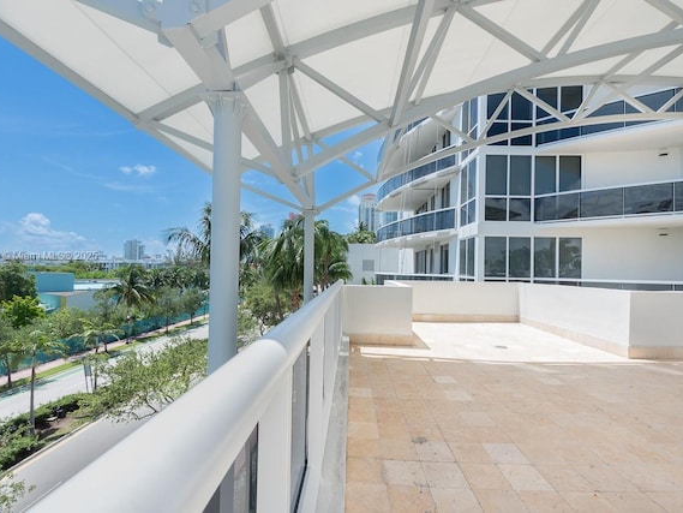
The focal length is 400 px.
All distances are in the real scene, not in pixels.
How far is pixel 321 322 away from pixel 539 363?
5.04m

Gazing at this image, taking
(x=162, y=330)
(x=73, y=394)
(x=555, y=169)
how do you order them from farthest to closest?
1. (x=162, y=330)
2. (x=73, y=394)
3. (x=555, y=169)

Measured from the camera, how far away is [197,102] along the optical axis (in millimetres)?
4122

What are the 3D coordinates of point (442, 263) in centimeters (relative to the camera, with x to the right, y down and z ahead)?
(412, 30, 1660)

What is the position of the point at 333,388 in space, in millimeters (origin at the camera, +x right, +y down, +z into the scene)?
(-84, 1262, 3823)

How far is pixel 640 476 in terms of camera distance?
2.92 m

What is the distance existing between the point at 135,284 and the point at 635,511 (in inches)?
1624

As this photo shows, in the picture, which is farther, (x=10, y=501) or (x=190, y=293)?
(x=190, y=293)

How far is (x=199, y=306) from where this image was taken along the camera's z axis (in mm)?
47131

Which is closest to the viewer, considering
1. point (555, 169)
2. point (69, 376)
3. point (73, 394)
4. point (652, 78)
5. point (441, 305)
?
point (652, 78)

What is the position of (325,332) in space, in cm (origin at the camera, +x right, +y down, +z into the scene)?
(-12, 55, 292)

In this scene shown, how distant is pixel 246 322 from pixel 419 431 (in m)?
16.9

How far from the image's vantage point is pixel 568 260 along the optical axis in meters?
12.4

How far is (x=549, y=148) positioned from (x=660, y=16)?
696 centimetres

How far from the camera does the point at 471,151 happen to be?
13334 mm

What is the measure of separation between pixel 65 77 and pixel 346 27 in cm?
255

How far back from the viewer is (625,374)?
556 centimetres

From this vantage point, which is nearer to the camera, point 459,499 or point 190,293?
point 459,499

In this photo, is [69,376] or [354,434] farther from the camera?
[69,376]

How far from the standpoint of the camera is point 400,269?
25.2 metres

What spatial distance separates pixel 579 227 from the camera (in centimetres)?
1217

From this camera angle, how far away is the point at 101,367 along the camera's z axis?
16737 millimetres

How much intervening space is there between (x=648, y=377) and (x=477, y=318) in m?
4.66
